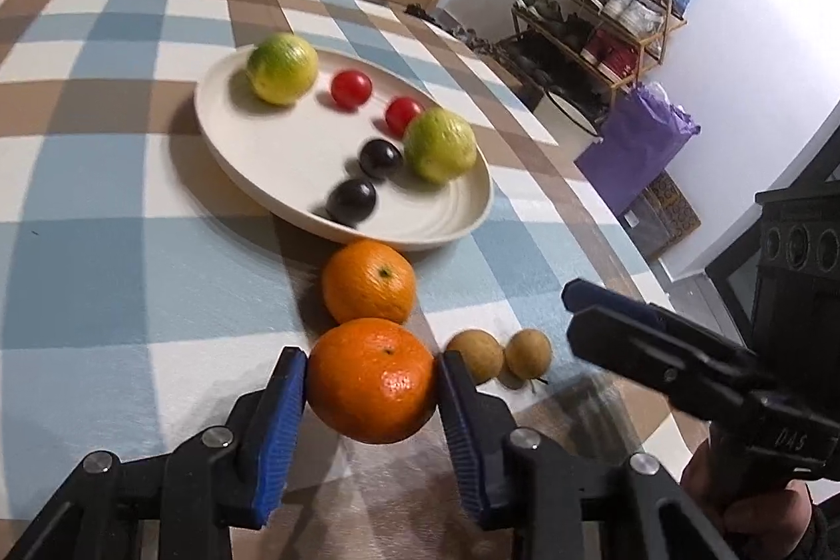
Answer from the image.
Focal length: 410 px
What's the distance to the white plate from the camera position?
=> 9.1 inches
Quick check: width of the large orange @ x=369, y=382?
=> 1.5 inches
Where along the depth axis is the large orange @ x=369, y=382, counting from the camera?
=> 4.3 inches
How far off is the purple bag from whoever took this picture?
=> 44.4 inches
